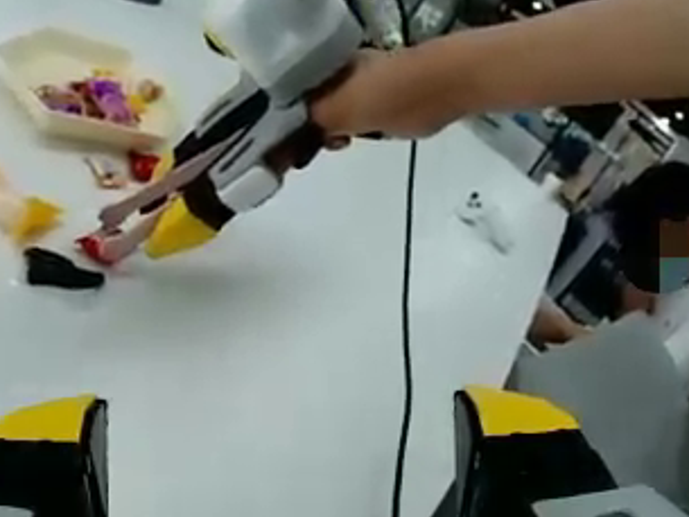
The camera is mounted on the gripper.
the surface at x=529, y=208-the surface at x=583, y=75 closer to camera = surface at x=583, y=75
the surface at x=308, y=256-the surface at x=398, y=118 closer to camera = surface at x=398, y=118
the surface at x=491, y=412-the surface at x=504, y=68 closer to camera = surface at x=491, y=412
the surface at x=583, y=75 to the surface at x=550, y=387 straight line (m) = 0.330
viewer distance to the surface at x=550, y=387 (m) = 0.452
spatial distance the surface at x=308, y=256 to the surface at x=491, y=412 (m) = 0.359
